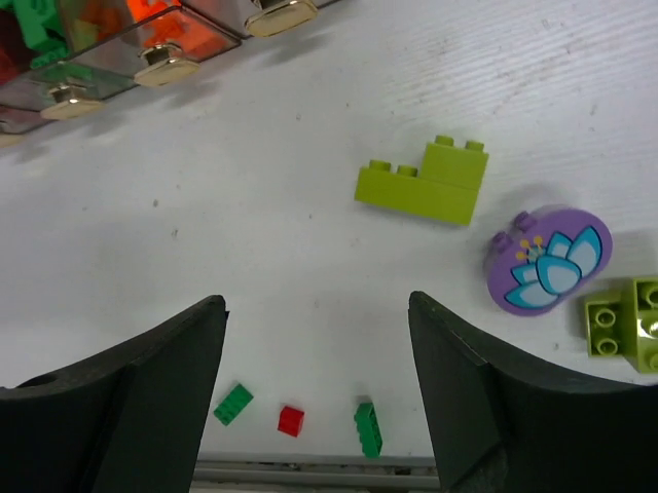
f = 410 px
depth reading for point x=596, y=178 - 216 millimetres.
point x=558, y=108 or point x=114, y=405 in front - Point x=114, y=405.
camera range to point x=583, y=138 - 214 millimetres.
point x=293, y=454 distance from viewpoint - 308 millimetres.
